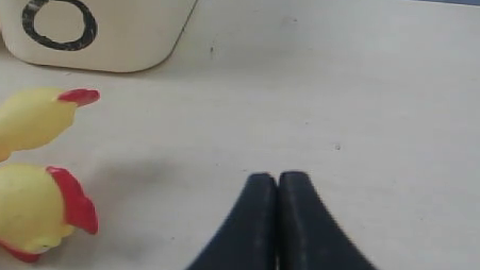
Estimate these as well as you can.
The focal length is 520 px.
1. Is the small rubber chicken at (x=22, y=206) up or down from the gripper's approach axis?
down
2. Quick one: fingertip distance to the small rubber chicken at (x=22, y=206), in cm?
22.9
